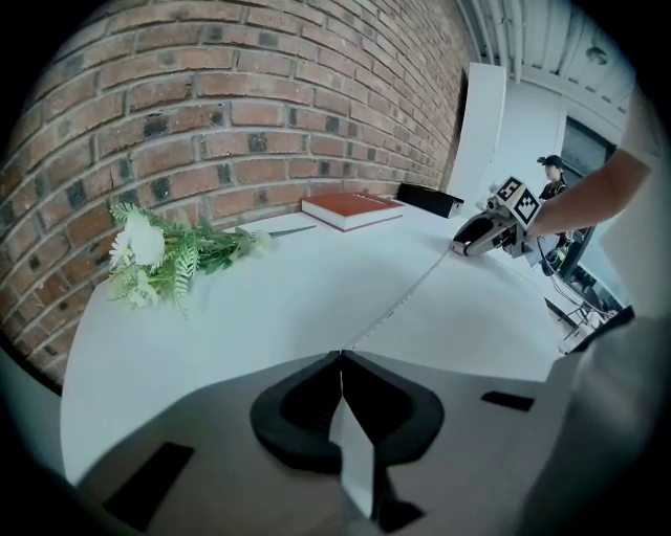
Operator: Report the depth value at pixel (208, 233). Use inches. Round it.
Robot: 7 inches
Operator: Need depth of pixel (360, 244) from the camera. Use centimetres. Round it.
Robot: 28 centimetres
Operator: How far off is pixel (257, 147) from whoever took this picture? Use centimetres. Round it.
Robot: 25 centimetres
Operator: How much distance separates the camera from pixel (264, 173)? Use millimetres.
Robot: 292 millimetres
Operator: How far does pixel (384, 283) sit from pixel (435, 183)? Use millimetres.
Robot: 1210 millimetres
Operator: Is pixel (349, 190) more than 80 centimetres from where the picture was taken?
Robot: nope
